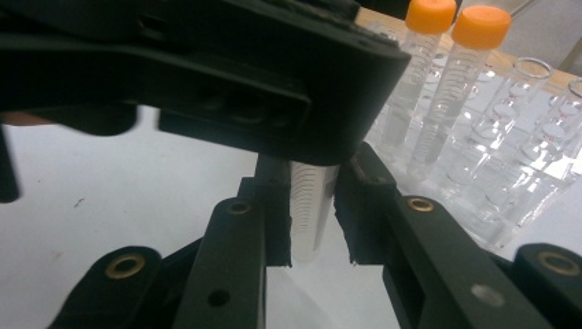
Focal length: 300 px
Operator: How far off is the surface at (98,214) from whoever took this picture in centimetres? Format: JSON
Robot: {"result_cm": 20.9}
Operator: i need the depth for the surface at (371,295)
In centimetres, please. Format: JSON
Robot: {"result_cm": 16.9}
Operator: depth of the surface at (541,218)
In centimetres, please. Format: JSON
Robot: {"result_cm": 19.9}
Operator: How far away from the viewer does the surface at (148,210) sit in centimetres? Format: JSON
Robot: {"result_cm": 21.0}
